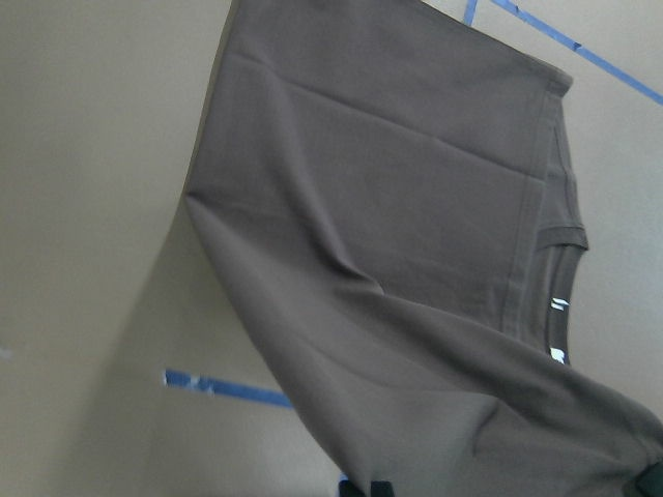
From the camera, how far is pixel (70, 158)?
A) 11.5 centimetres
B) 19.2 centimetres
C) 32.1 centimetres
C) 32.1 centimetres
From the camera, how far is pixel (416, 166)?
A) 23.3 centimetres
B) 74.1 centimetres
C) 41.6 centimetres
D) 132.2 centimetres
C) 41.6 centimetres
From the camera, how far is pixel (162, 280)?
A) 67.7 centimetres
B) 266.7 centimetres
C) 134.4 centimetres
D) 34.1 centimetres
D) 34.1 centimetres
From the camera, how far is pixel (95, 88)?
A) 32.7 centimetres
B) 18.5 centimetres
A) 32.7 centimetres
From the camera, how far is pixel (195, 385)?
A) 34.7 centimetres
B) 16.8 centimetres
A) 34.7 centimetres
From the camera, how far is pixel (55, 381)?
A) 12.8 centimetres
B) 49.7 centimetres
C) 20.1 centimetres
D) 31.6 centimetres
D) 31.6 centimetres
